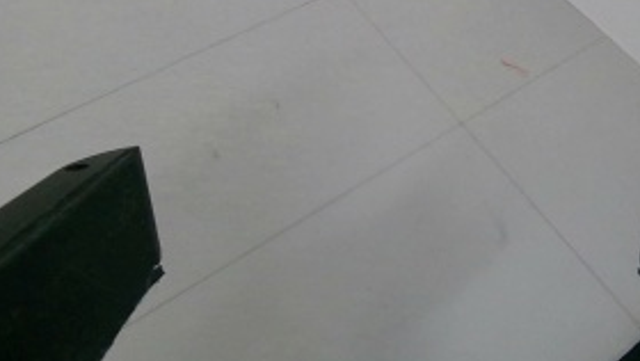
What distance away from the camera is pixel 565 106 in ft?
0.692

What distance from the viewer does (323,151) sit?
20.1cm

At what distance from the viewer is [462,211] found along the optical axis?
18.8cm

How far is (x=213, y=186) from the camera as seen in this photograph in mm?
194

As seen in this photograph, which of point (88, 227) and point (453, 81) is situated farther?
point (453, 81)

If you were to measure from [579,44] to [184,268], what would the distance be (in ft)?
0.659

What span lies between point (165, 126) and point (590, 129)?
0.178m

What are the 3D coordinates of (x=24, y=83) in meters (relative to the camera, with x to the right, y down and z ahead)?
(-0.120, -0.039, 0.216)

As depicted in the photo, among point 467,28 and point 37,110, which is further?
point 467,28

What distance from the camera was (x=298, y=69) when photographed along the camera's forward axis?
0.722 ft

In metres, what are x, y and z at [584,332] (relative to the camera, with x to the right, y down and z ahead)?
(0.094, 0.054, 0.166)

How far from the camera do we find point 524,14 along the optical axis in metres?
0.235

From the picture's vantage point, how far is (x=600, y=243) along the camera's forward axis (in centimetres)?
18.2

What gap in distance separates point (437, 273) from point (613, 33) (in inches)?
6.04

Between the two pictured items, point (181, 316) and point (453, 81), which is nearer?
point (181, 316)

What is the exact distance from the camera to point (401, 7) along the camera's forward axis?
23.7 cm

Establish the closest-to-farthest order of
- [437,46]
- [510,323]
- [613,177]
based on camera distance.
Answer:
[510,323], [613,177], [437,46]

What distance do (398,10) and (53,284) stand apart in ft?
0.676

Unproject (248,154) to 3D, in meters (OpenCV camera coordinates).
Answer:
(-0.028, -0.010, 0.200)

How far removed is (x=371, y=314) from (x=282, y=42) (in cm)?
12.7

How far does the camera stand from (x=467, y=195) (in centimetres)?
19.2

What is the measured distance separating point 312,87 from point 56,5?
0.399 feet

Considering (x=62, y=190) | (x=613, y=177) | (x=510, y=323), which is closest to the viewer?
(x=62, y=190)
